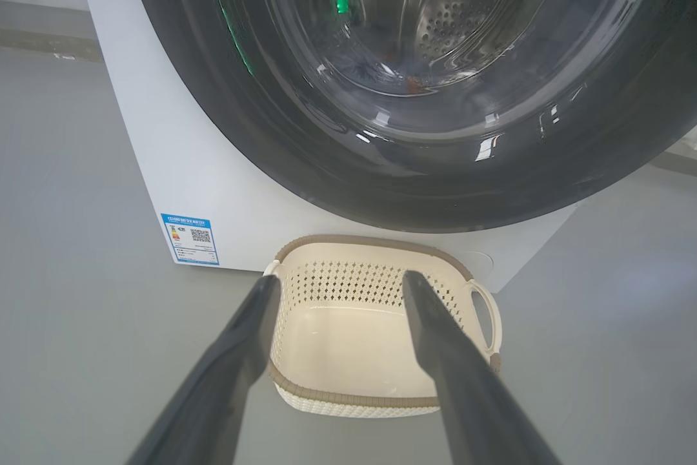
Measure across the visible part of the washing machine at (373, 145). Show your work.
Actual size: about 55.3 cm
Edge pixels: (132, 145), (669, 145)
Apparent size = 669 - 132 = 537 px
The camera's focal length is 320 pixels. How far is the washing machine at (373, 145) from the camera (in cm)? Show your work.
Depth = focal length * actual size / apparent size = 320 * 55.3 / 537 = 33.0 cm
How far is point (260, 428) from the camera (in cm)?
37.7
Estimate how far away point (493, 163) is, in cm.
33.0
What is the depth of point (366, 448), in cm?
38.4
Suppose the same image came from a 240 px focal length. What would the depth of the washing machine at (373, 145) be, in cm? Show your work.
Depth = focal length * actual size / apparent size = 240 * 55.3 / 537 = 24.7 cm
